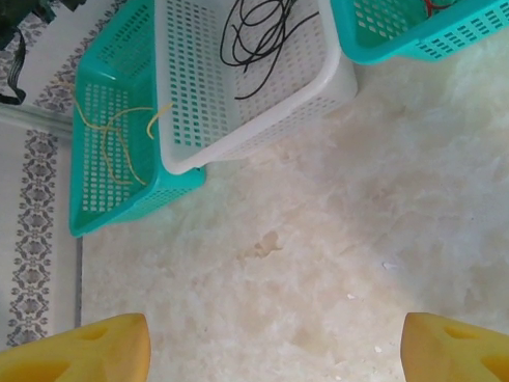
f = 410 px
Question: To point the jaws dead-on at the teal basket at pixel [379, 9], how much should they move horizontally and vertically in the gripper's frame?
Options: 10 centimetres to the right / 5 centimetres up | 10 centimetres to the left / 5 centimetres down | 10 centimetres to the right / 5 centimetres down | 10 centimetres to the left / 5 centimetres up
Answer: 10 centimetres to the right / 5 centimetres up

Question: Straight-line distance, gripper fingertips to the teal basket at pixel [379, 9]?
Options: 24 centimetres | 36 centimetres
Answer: 36 centimetres

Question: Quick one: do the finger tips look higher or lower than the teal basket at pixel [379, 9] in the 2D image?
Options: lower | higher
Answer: lower

